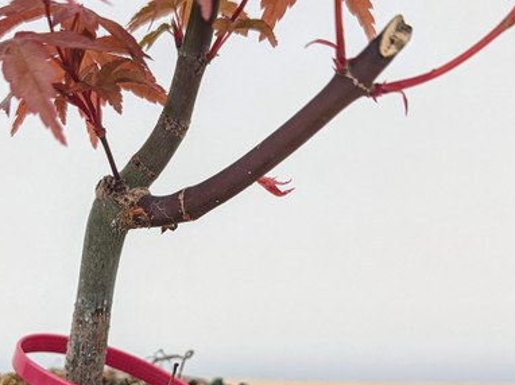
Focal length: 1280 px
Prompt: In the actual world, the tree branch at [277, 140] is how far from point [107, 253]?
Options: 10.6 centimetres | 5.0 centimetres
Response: 5.0 centimetres

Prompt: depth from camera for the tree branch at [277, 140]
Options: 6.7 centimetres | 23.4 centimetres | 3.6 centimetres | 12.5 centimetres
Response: 23.4 centimetres

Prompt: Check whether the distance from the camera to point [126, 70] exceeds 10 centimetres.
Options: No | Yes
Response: Yes

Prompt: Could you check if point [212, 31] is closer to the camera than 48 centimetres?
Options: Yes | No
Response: Yes

